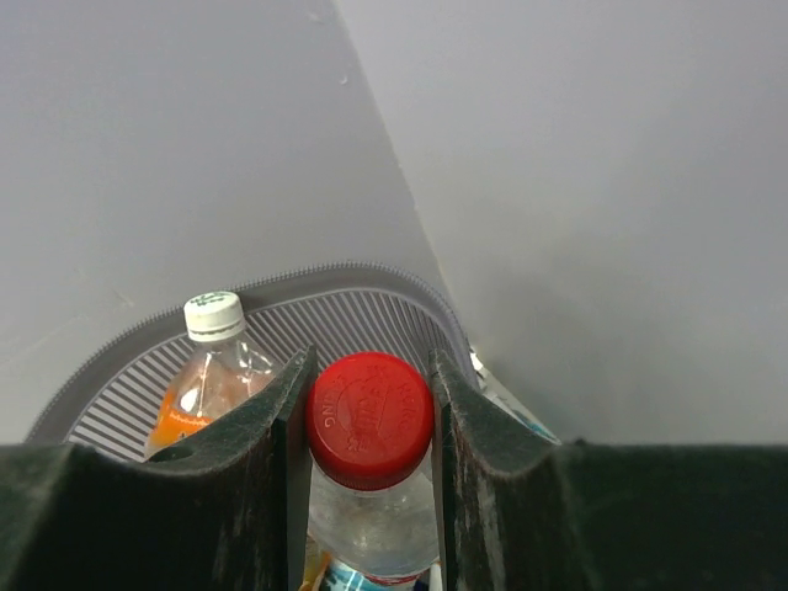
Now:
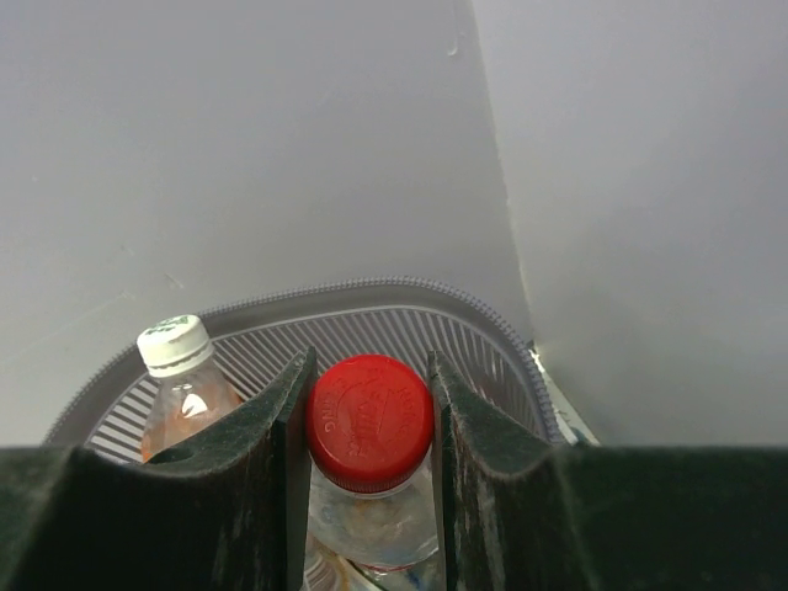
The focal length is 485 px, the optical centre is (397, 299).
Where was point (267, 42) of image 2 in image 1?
[188, 82]
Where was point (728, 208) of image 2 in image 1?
[544, 153]
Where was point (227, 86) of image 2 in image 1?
[157, 120]
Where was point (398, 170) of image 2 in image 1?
[314, 183]
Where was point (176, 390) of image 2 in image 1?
moved
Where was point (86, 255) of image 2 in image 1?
[41, 280]
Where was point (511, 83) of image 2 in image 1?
[393, 98]
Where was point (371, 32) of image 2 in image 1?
[273, 69]
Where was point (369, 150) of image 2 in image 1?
[287, 167]
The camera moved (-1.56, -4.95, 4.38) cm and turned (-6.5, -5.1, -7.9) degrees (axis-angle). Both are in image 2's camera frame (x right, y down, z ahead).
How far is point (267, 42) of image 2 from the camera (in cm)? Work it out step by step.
In image 1: (188, 82)
Lens distortion: small
Without the rotation = (188, 82) rotated by (6.5, 5.1, 7.9) degrees = (262, -5)
Shift in y = -5 - 42 = -47 px
Pixels from centre = -5 - 299 = -304 px
Depth = (focal length · move down - pixels from centre · move ahead) / shift = (485 · (-4.95) - (-304) · 4.38) / (-47) = (-2400.75 - (-1331.52)) / (-47) = -1069.23 / (-47) = 22.7 cm
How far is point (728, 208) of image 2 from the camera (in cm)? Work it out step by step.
In image 1: (544, 153)
Lens distortion: small
Without the rotation = (544, 153) rotated by (6.5, 5.1, 7.9) degrees = (624, 111)
Shift in x = 624 - 728 = -104 px
Pixels from centre = 624 - 397 = 227 px
Depth = (focal length · move right - pixels from centre · move ahead) / shift = (485 · (-1.56) - 227 · 4.38) / (-104) = (-756.6 - 994.26) / (-104) = -1750.86 / (-104) = 16.8 cm
